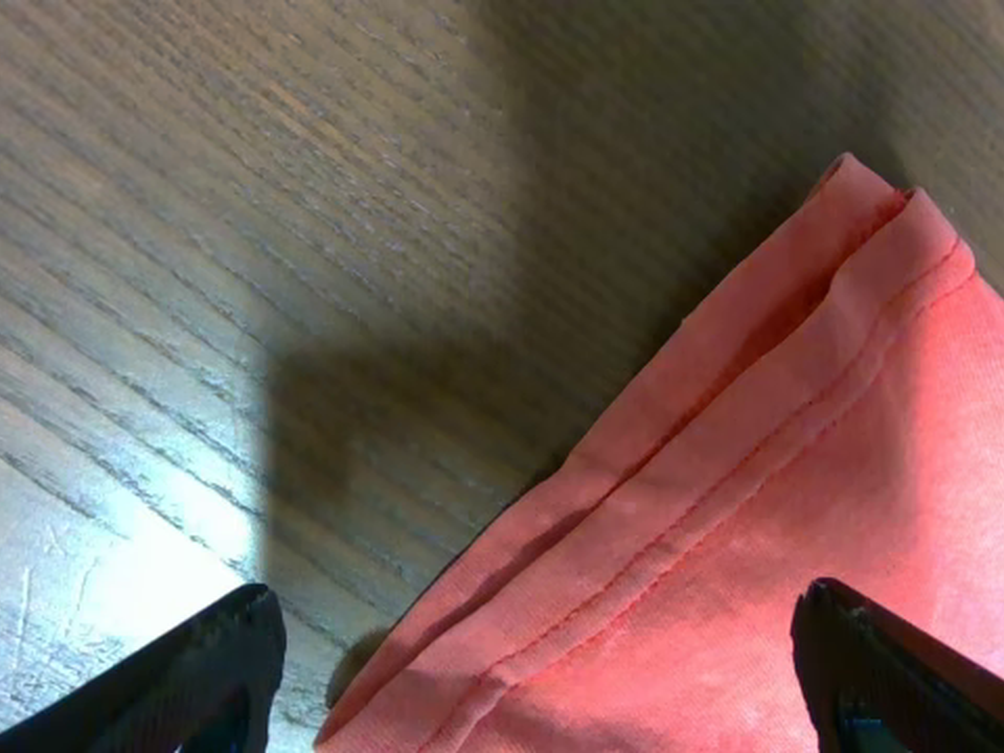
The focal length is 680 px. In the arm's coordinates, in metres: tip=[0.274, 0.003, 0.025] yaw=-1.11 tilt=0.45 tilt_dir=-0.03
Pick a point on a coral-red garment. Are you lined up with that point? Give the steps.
Coral-red garment: pixel (854, 438)
Going straight down, the gripper lands at: (492, 537)
Offset right in the picture ≈ 0.077 m
Offset up in the picture ≈ 0.019 m
Picture right, in the arm's axes = (cos(yaw), sin(yaw)) = (cos(-1.11), sin(-1.11)) = (0.445, -0.896)
Picture up, in the arm's axes = (-sin(yaw), cos(yaw)) = (0.896, 0.445)
Move = offset right * picture right + offset up * picture up = 0.077 * (0.445, -0.896) + 0.019 * (0.896, 0.445) = (0.051, -0.061) m
Goal = tip + move = (0.274, 0.003) + (0.051, -0.061) = (0.325, -0.058) m
Distance to move = sqrt(0.051^2 + (-0.061)^2) = 0.080 m
Lined up (within 0.02 m)? 0.080 >= 0.02, so no
